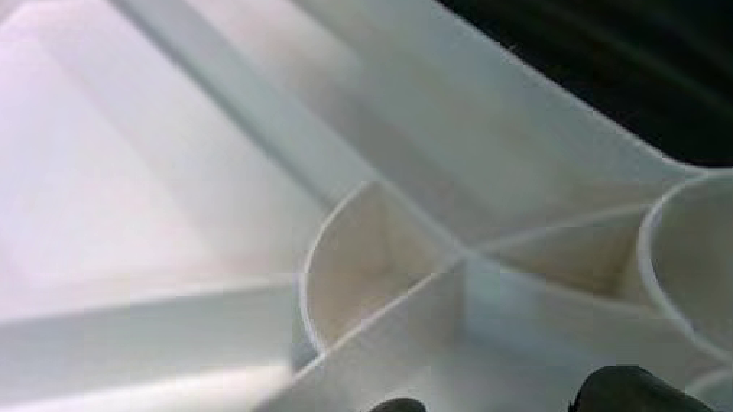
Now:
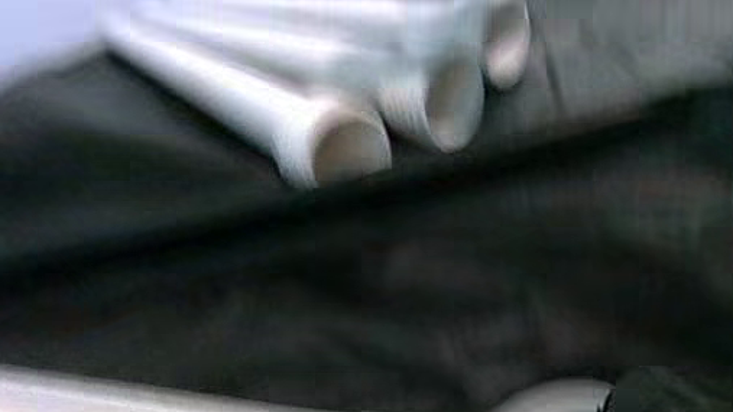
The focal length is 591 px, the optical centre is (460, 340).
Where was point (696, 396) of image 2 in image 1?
on the gripper
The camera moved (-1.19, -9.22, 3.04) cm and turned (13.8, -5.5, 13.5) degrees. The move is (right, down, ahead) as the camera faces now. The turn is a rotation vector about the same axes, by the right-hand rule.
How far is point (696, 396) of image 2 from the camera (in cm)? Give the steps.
Same point in image 1: it moves with the camera, so can't triangulate
Depth ~ 8.4 cm
